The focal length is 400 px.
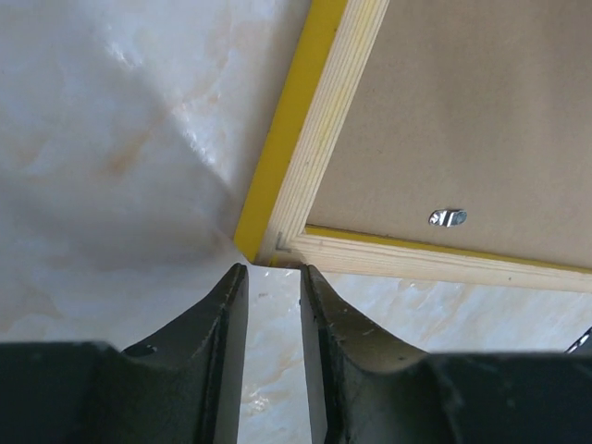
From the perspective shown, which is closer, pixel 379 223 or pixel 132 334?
pixel 132 334

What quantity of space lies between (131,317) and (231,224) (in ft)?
0.17

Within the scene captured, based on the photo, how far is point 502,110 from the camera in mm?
183

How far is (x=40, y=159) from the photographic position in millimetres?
109

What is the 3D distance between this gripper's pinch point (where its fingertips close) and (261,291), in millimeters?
26

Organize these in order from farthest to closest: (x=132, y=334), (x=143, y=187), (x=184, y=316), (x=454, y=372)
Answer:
1. (x=132, y=334)
2. (x=143, y=187)
3. (x=184, y=316)
4. (x=454, y=372)

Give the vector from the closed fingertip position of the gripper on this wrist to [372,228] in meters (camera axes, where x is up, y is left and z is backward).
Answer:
(0.016, -0.042, -0.028)

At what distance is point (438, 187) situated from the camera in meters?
0.19

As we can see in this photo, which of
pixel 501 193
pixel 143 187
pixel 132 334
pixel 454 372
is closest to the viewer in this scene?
pixel 454 372

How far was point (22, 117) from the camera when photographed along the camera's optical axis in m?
0.10

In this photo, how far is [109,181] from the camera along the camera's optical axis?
0.12 metres

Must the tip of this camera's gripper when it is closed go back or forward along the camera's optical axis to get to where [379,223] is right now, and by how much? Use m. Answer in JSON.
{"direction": "forward", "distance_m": 0.029}

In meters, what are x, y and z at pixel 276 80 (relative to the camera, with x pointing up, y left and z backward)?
(0.048, 0.007, -0.133)

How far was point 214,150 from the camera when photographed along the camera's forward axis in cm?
13.3

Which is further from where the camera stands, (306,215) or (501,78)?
(501,78)

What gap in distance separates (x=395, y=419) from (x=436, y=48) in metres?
0.14

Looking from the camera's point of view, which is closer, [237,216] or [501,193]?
[237,216]

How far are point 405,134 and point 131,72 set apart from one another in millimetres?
105

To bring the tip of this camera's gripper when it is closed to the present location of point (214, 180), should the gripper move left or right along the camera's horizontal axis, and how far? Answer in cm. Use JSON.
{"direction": "left", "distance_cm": 2.0}

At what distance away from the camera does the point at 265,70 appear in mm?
130

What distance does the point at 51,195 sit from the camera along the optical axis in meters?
0.11

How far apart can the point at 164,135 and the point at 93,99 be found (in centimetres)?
2.2

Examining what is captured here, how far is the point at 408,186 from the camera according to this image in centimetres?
17.7

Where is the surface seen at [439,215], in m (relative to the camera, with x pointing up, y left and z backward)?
(0.003, -0.069, -0.196)

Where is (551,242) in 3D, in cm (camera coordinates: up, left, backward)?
(-1.3, -16.2, -26.0)

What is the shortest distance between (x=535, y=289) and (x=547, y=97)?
0.16m

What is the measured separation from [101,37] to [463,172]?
15.8 centimetres
